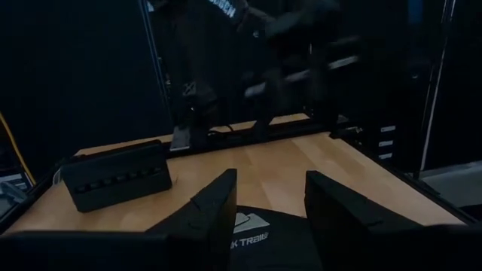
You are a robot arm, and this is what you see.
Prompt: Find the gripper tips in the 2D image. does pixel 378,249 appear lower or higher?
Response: Pixel 378,249 is lower in the 2D image.

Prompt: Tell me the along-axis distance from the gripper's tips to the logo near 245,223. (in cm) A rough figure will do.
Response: Close to 7 cm.

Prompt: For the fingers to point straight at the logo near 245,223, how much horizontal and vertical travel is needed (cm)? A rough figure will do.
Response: 1 cm left and 8 cm down, roughly.

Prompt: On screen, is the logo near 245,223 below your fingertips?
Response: Yes.

